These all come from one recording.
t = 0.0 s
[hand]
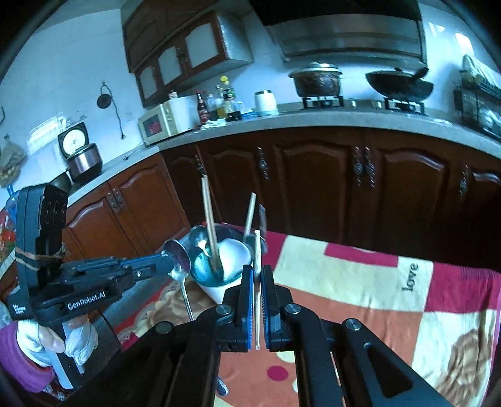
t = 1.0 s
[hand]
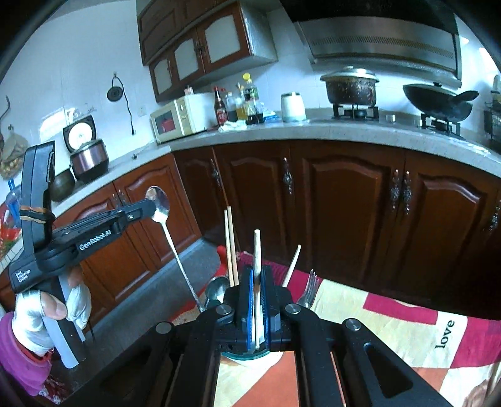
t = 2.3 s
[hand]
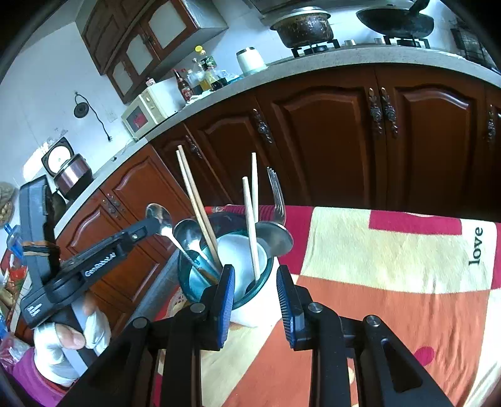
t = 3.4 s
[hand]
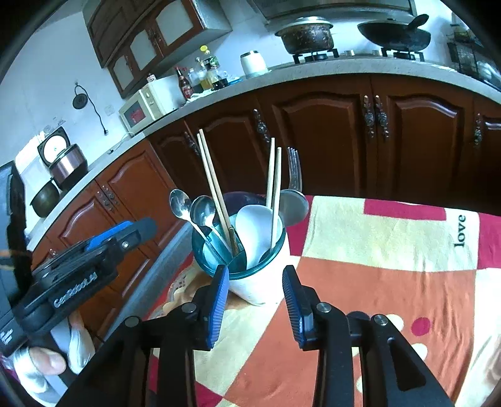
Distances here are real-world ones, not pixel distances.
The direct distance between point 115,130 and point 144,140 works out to 0.583 m.
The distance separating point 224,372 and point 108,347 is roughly 0.237 m.
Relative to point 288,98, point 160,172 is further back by 0.583 m.
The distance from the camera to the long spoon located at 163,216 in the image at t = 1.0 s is 0.215 m.
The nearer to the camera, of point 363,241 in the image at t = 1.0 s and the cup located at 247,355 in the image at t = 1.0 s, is the cup located at 247,355 in the image at t = 1.0 s.
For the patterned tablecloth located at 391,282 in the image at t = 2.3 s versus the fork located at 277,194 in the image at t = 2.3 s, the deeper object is the patterned tablecloth.
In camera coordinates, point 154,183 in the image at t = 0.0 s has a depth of 1.172 m.
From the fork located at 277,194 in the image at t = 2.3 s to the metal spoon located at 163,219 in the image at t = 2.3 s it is 0.138 m.
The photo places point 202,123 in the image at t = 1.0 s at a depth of 1.188 m.
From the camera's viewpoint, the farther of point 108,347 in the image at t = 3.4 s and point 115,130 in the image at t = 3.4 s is point 115,130 in the image at t = 3.4 s.
